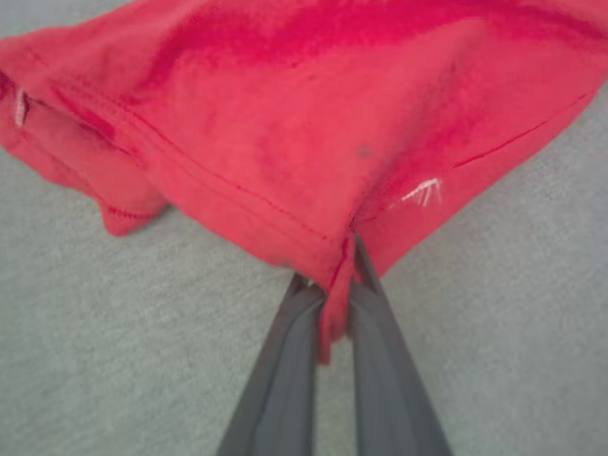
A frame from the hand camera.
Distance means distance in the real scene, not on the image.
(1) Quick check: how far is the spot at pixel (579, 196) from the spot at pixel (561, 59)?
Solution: Just about 83 mm.
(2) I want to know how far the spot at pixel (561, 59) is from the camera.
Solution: It's roughly 170 mm from the lens.
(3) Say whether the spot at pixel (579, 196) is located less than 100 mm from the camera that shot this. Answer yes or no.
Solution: No.
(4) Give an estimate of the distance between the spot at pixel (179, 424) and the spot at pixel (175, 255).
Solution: Straight line: 74 mm.
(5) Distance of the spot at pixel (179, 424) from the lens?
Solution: Approximately 151 mm.
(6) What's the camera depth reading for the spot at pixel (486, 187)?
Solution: 168 mm.
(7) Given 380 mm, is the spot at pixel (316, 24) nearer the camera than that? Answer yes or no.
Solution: Yes.
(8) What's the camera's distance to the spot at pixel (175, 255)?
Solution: Depth: 170 mm.
